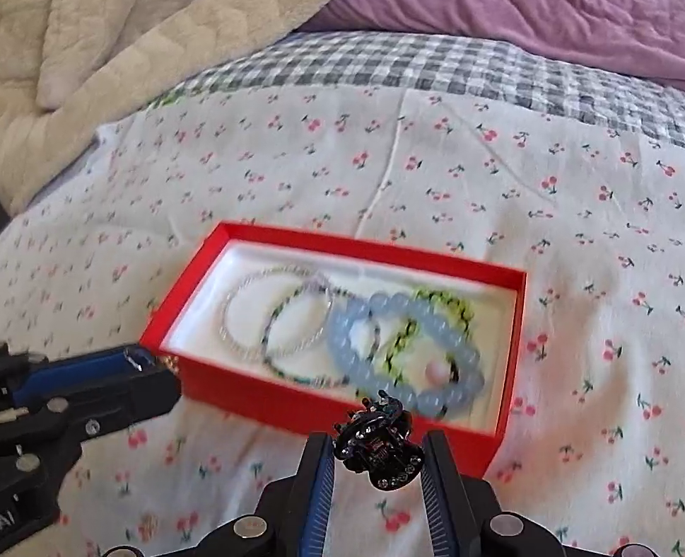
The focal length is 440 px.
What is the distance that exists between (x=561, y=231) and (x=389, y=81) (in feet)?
0.739

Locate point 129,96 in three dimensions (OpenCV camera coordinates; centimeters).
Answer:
(-28.2, -24.6, 49.3)

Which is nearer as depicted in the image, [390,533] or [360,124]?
[390,533]

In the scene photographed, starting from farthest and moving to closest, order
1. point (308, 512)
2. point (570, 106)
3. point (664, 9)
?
point (664, 9) > point (570, 106) > point (308, 512)

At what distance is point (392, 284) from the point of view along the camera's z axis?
22.6 cm

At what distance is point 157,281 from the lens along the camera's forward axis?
0.295m

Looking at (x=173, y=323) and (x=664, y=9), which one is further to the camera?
(x=664, y=9)

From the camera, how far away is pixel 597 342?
21.4 centimetres

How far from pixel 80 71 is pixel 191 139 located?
14.23 inches

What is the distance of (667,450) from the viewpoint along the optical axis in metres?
0.167

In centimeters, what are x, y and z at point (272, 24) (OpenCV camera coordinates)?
(-10.0, -34.6, 51.4)

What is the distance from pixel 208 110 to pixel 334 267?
0.949 feet

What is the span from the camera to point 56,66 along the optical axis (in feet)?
1.788

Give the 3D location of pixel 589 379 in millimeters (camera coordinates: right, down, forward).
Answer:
(133, 51, 203)

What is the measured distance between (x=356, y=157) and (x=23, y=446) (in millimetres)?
324

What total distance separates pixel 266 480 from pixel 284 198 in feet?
0.707

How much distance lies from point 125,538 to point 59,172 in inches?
21.04

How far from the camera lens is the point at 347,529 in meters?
0.175

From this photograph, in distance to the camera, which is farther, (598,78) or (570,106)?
(598,78)

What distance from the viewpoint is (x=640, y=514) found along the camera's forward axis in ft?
0.488

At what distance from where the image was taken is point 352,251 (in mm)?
234

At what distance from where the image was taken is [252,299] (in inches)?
9.36

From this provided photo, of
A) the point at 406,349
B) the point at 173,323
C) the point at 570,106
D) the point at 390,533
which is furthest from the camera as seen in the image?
the point at 570,106
